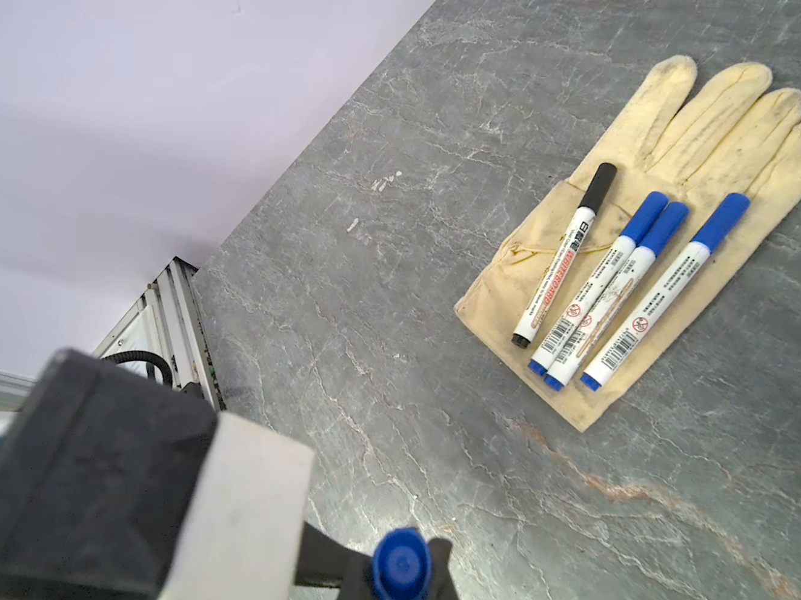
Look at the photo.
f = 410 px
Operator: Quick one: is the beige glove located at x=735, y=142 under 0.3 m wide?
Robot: yes
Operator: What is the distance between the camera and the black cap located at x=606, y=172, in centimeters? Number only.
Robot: 29.1
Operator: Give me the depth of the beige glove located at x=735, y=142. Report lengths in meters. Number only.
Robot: 0.264
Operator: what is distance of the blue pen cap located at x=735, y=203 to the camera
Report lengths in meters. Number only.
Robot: 0.242
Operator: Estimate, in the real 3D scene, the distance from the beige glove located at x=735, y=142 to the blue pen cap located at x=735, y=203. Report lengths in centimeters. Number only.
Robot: 5.2
